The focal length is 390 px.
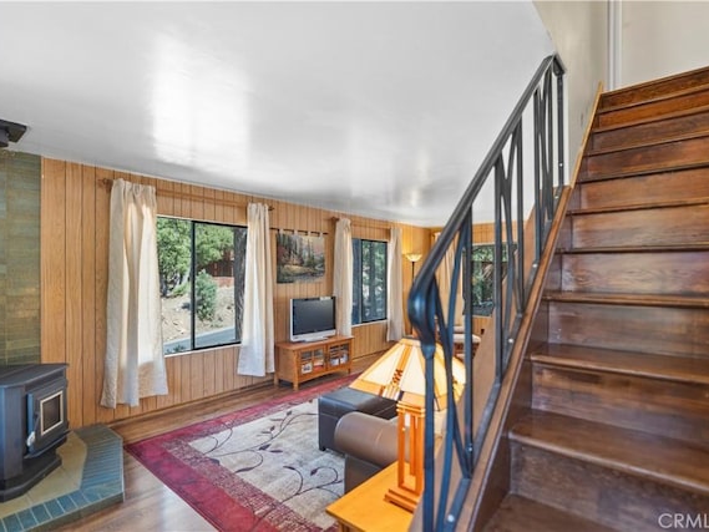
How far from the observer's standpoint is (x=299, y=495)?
2.43 metres

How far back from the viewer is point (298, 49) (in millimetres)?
1592

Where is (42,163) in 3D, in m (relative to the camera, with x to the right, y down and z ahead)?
(-2.45, -0.80, 2.98)

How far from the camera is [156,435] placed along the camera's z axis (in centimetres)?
326

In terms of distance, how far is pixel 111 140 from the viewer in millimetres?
2618

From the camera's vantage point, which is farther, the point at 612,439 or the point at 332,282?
the point at 332,282

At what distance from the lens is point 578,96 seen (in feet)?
6.97

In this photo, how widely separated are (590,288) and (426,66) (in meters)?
1.17

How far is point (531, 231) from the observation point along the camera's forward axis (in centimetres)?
156

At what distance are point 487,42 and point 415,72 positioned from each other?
34 cm

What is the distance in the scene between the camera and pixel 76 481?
236cm

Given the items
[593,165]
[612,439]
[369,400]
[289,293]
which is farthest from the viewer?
[289,293]

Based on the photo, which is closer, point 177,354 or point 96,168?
point 96,168

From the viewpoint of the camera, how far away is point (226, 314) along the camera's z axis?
434cm

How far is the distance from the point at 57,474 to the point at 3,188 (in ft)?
6.72

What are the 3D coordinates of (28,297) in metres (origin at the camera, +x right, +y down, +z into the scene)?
(-2.48, 0.24, 2.87)

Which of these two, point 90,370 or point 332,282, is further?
point 332,282

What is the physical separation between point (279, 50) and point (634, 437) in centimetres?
178

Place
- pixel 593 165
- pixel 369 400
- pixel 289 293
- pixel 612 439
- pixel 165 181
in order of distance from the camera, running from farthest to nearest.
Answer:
1. pixel 289 293
2. pixel 165 181
3. pixel 369 400
4. pixel 593 165
5. pixel 612 439

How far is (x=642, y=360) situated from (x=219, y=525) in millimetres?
2206

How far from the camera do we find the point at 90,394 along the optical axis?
10.5 ft

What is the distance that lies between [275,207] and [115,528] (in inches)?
138

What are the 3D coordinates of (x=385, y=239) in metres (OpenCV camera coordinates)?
(0.53, -0.45, 6.71)
